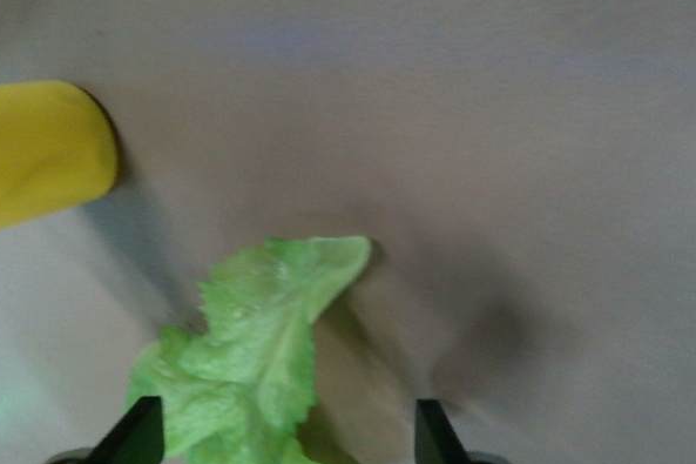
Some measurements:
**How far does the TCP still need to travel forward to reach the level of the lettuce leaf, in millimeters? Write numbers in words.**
Seven millimetres

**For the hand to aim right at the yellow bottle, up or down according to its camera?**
Up

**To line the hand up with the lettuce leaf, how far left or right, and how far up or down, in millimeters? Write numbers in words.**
Twenty-two millimetres left; seven millimetres up

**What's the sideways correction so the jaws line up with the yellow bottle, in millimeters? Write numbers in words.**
Eighty-five millimetres left

